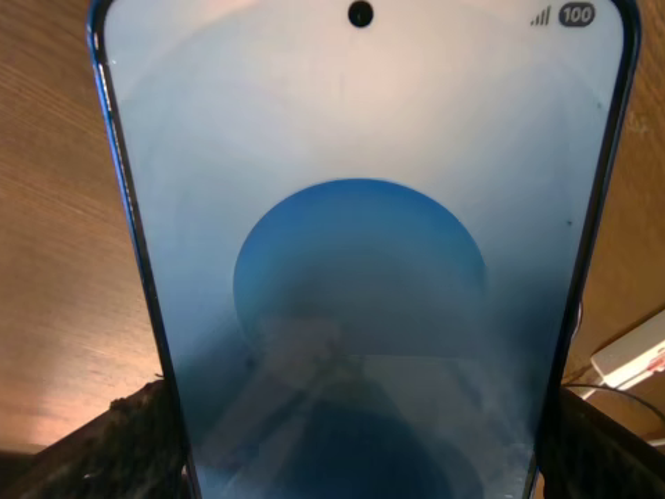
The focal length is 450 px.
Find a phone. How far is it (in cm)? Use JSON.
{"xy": [365, 143], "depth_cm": 6.8}
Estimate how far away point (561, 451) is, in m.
0.084
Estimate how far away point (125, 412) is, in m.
0.075
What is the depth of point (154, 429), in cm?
7.8
